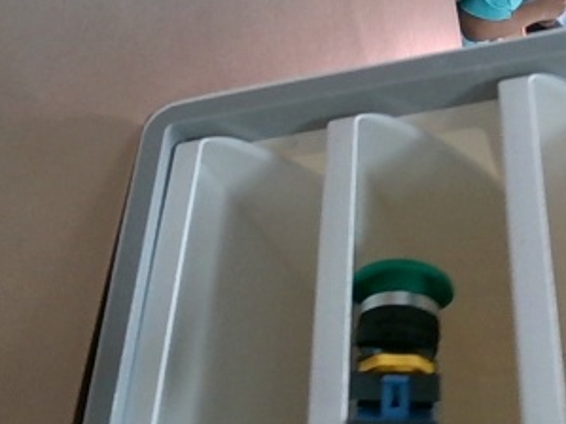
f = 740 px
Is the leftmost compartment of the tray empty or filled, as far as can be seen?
The visible part of the leftmost compartment is empty.

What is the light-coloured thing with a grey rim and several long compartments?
A divided tray

How far off is point (38, 322) from the button at (394, 387)?
Approximately 11.4 centimeters

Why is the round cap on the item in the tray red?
The round cap is actually green, not red.

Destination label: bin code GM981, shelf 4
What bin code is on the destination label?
The bin code is GM981.

